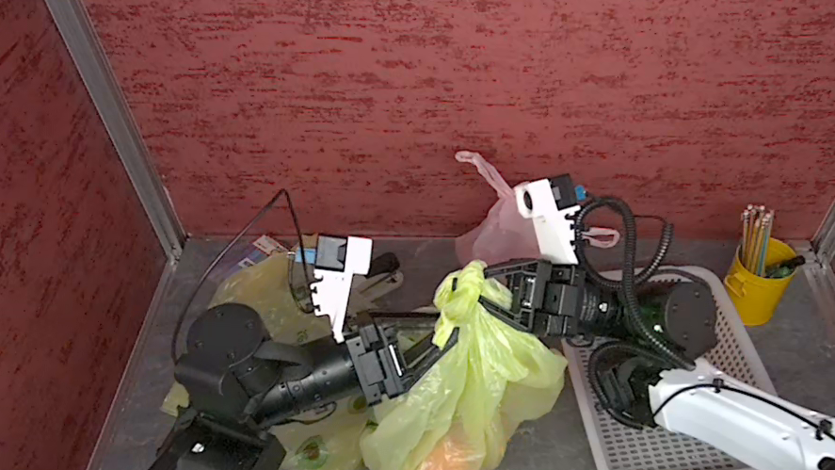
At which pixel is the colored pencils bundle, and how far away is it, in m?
(757, 220), 1.024 m
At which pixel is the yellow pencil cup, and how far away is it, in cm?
(761, 299), 107.1 cm
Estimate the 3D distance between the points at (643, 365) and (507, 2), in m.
0.558
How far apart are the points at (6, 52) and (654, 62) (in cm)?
84.2
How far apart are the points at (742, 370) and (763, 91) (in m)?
0.422
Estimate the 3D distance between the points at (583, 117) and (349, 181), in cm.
40.4
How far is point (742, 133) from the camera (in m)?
1.082
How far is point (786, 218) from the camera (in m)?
1.227
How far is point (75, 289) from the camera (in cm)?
97.0
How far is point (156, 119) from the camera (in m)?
1.070
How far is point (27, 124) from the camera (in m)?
0.867
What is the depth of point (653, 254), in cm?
58.6
